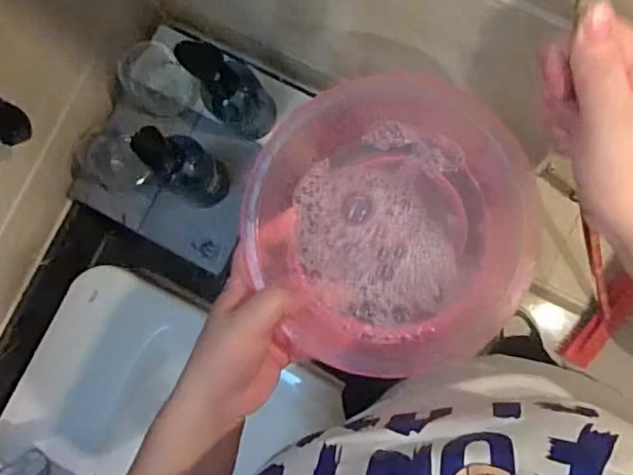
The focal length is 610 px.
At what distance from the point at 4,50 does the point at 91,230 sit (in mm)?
307

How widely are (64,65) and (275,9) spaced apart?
269 mm

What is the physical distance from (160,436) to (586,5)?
36.2 centimetres

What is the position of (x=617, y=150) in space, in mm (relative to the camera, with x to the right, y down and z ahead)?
(147, -42, 294)

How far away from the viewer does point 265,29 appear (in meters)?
0.81

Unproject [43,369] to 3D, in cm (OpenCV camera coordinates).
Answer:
(-36.6, 17.7, 82.0)

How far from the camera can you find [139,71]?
0.76 meters

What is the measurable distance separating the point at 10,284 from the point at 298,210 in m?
0.51

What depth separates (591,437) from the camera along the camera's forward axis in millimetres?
286

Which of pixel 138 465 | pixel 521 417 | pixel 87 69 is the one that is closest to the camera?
pixel 521 417

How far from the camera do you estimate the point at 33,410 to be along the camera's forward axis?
2.668 feet

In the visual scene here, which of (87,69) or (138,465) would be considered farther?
(87,69)

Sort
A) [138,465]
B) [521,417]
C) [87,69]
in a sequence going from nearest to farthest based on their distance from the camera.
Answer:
[521,417]
[138,465]
[87,69]

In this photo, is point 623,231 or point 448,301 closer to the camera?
point 623,231

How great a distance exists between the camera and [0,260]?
0.76 m

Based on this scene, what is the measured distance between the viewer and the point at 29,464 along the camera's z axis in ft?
2.50

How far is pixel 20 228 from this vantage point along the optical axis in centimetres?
76.3

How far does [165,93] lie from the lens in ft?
2.61

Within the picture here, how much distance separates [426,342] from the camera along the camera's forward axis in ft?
1.45

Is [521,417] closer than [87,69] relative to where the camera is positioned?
Yes

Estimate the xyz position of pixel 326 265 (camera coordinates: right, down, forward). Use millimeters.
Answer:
(8, 22, 463)

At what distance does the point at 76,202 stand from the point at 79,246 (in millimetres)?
85

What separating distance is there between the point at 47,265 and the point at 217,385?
532mm
